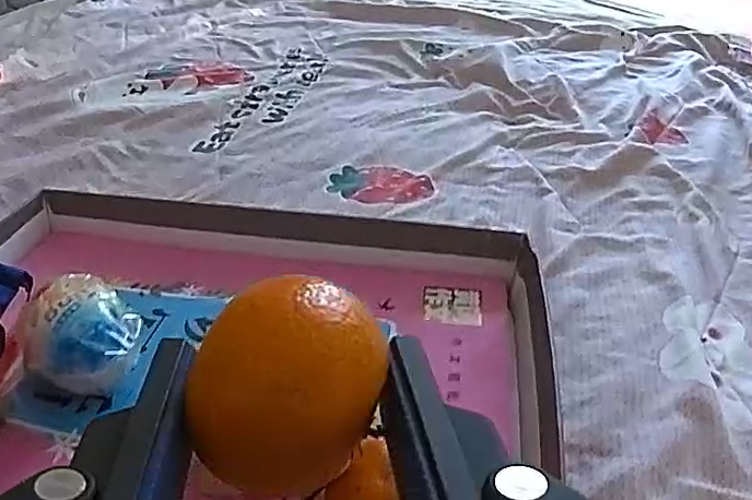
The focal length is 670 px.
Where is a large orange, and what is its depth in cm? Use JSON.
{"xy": [286, 384], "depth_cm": 9.5}
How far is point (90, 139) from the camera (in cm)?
54.0
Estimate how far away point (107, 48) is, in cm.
74.8
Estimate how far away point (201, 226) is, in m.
0.398
